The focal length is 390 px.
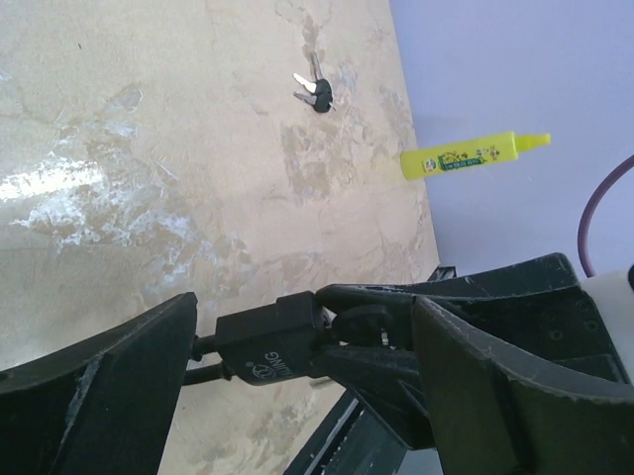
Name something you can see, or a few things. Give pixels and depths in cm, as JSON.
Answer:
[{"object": "padlock", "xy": [267, 341], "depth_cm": 16.7}]

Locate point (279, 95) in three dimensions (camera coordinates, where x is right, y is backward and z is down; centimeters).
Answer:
(-4.3, -38.2, -14.4)

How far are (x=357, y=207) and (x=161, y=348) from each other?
1.299 ft

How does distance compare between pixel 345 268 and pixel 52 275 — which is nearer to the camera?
pixel 52 275

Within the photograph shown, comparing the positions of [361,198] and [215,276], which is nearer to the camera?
[215,276]

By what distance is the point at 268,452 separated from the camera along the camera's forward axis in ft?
1.083

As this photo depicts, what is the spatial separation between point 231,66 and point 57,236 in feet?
0.658

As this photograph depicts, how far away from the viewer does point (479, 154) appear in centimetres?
56.3

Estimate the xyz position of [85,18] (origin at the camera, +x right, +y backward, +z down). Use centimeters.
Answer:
(-14.5, -23.2, -13.5)

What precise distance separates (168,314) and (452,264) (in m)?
0.739

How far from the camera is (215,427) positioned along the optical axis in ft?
0.938

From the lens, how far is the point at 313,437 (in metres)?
0.382

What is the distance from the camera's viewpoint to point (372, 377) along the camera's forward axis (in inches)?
6.65

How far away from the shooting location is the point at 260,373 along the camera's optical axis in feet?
0.587

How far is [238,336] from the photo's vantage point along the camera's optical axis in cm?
16.8

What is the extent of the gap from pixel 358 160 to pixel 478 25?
0.353 metres

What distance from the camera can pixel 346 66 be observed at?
0.500 m

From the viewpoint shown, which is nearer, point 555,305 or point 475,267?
point 555,305
